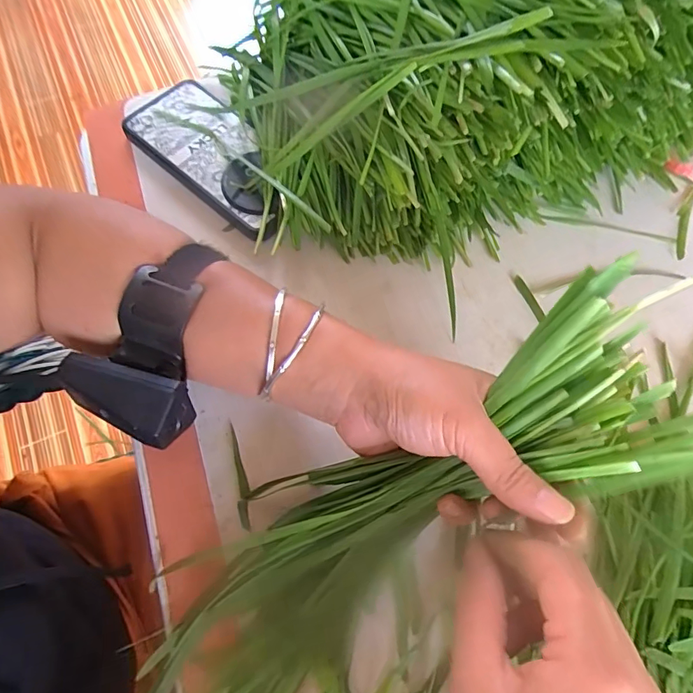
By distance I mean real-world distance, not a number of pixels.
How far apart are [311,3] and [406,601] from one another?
39.6 cm

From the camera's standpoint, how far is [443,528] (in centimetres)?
27.3

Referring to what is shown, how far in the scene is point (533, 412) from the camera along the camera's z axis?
0.680 feet

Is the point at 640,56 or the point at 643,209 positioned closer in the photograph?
the point at 640,56

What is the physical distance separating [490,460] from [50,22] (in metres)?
1.740

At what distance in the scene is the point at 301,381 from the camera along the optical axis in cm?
23.5

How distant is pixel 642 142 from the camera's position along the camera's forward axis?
331 mm

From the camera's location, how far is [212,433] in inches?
11.31

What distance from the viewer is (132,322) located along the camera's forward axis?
0.241 metres

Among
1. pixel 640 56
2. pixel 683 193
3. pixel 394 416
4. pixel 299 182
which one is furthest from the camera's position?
pixel 683 193

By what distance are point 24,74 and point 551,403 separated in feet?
5.627

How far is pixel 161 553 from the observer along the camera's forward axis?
10.27 inches

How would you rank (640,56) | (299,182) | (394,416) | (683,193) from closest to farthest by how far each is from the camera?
(394,416) < (640,56) < (299,182) < (683,193)

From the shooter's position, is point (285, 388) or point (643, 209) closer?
point (285, 388)

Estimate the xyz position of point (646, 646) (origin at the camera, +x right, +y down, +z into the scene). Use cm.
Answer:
(15.3, 15.3, 23.5)

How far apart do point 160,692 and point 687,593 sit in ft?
0.918

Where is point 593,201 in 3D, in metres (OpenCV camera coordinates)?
(0.195, -0.114, 0.364)

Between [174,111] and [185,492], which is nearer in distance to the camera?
[185,492]

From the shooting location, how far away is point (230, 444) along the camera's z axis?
284 millimetres

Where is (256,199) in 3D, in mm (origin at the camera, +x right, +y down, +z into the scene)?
(-67, -110, 344)

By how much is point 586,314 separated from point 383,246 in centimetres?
17.4

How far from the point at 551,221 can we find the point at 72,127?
1416mm

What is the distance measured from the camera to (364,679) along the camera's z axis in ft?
0.783
